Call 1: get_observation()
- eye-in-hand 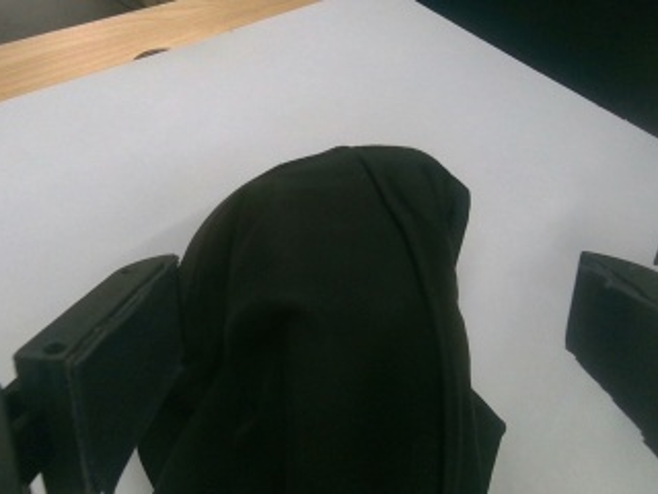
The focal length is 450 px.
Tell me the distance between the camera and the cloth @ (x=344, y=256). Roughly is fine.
12 cm
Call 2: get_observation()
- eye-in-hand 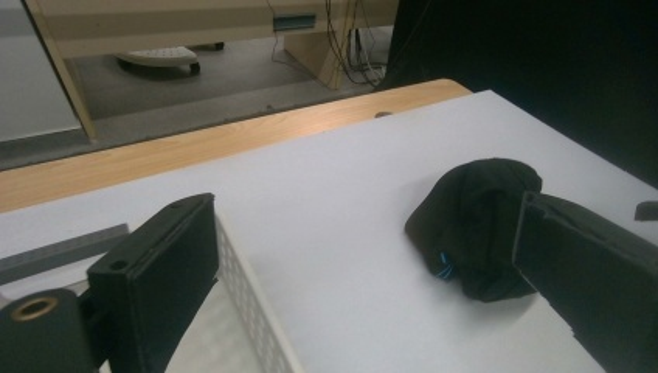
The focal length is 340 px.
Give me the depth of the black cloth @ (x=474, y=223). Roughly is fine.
31 cm
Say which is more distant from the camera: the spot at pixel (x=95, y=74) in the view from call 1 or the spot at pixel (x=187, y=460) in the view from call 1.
the spot at pixel (x=95, y=74) in the view from call 1
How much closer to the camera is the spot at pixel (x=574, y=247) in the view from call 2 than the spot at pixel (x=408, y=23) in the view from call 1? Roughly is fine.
34 cm
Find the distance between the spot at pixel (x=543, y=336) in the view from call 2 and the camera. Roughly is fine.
31 cm
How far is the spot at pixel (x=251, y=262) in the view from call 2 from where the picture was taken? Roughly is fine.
33 cm
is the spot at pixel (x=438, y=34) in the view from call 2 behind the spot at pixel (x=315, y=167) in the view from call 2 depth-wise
yes
